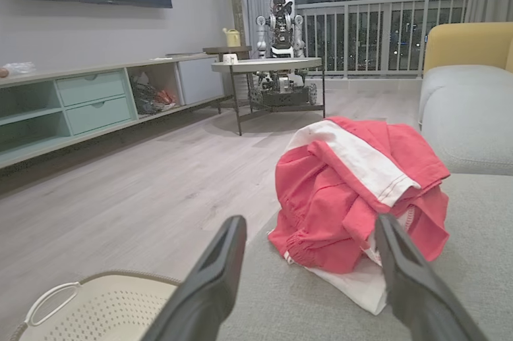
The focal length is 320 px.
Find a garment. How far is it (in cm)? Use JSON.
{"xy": [362, 170], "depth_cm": 32.5}
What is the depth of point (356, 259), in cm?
30.7
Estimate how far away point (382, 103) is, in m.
2.784
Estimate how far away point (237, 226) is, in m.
0.102
